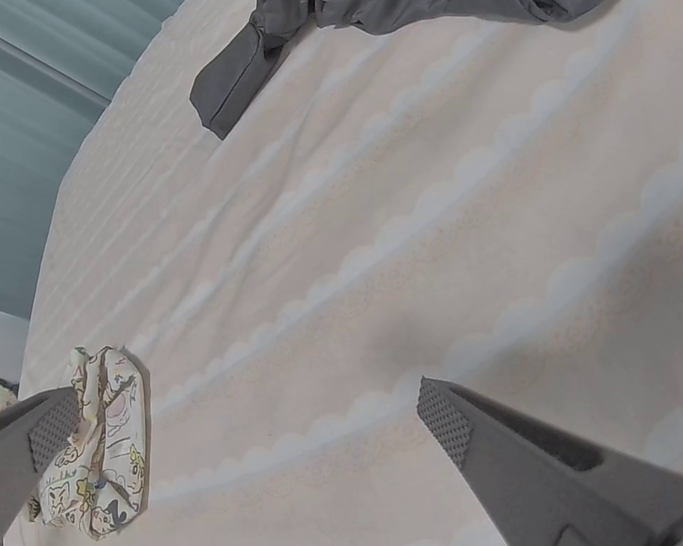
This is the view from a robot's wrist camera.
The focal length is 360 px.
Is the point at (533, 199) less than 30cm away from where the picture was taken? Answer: Yes
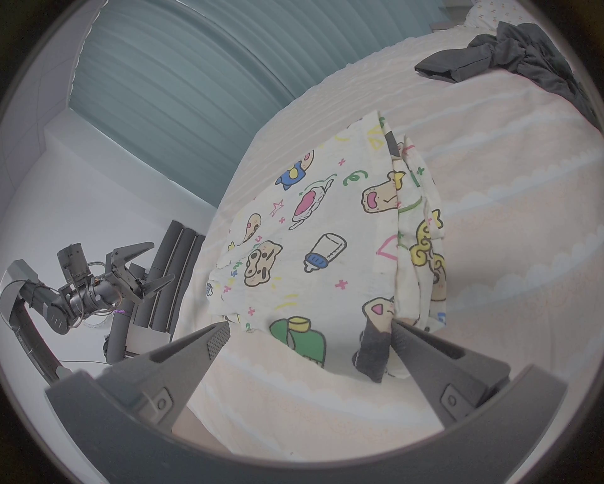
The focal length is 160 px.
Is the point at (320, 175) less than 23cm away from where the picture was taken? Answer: Yes
